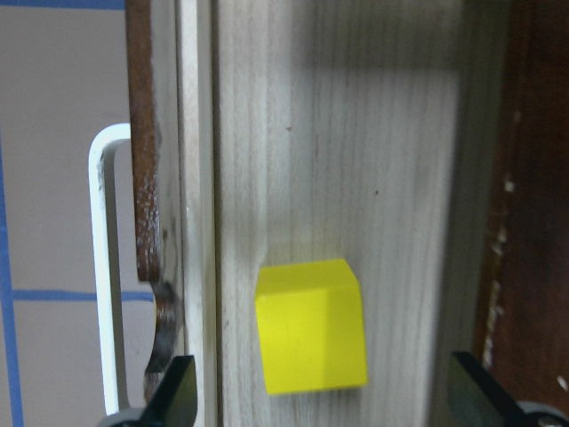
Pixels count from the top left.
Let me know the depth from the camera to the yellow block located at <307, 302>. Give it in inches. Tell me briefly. I'd estimate 7.4 inches.
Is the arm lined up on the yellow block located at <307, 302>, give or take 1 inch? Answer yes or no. yes
